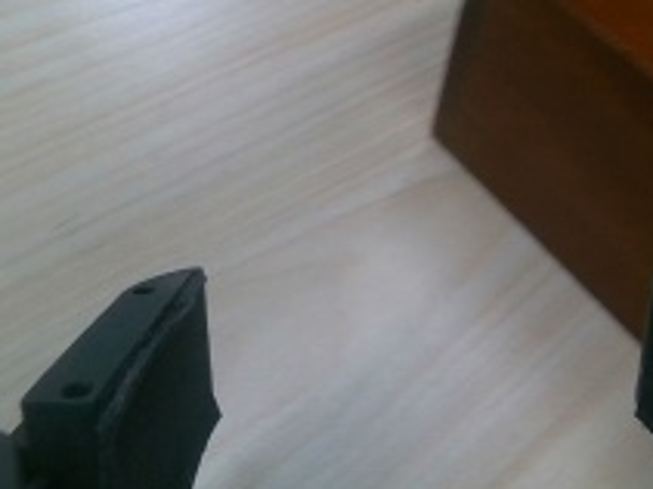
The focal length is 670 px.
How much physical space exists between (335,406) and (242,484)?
2.6 centimetres

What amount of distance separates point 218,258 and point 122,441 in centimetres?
10.1

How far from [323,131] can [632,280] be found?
9.1 centimetres

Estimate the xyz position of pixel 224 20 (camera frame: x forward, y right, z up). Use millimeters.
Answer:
(214, -32, 70)

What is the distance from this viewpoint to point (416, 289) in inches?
6.54

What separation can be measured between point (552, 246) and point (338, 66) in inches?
3.33

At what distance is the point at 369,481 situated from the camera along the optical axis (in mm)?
141

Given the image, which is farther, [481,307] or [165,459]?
[481,307]

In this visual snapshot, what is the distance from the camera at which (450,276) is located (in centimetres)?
16.8

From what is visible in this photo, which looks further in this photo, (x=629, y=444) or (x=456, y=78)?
(x=456, y=78)

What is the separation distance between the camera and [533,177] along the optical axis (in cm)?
16.4

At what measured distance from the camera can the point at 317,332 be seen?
159 mm

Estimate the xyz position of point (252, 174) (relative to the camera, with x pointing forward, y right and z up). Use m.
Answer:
(0.183, -0.020, 0.019)

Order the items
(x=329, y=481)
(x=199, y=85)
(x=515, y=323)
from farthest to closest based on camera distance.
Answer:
(x=199, y=85)
(x=515, y=323)
(x=329, y=481)

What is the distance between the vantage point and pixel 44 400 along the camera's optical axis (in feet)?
0.220

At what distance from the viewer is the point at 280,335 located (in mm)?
158

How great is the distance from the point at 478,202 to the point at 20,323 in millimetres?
118

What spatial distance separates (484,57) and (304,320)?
0.246 feet

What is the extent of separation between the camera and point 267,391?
15.1cm

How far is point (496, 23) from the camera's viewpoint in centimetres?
14.9

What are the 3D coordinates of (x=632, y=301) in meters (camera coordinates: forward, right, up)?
(0.155, 0.072, -0.014)

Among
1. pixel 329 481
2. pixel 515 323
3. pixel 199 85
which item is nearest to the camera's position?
pixel 329 481

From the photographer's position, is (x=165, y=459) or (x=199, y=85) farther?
(x=199, y=85)
